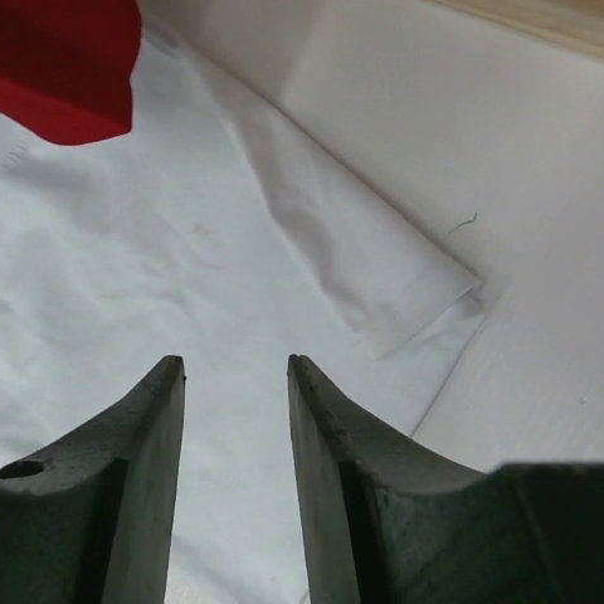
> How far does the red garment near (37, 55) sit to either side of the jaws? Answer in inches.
Left: 2.7 in.
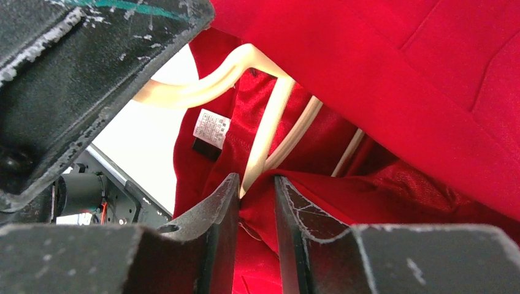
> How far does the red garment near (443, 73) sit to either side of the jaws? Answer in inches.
Right: 3.5 in.
